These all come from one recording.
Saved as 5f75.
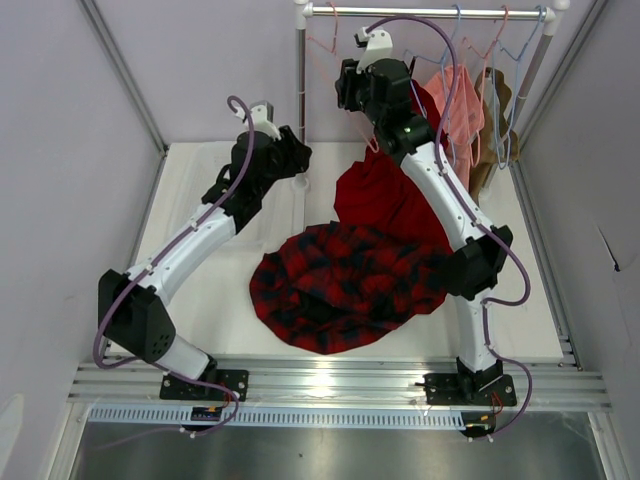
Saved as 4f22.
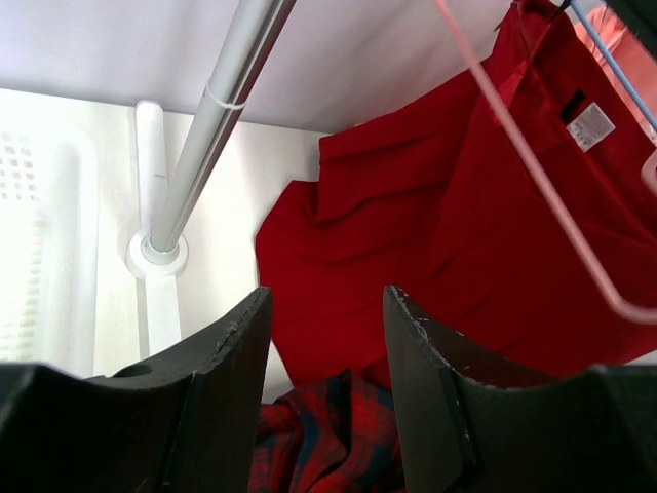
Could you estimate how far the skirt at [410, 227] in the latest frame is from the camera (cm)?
44.5 cm

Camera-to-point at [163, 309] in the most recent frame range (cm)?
38.7 cm

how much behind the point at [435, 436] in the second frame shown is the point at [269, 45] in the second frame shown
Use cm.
11.3 cm

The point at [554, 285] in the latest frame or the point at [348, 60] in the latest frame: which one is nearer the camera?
the point at [554, 285] in the latest frame

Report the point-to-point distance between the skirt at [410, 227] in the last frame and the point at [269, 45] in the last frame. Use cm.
29.1 cm

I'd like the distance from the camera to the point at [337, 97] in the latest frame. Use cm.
54.6 cm

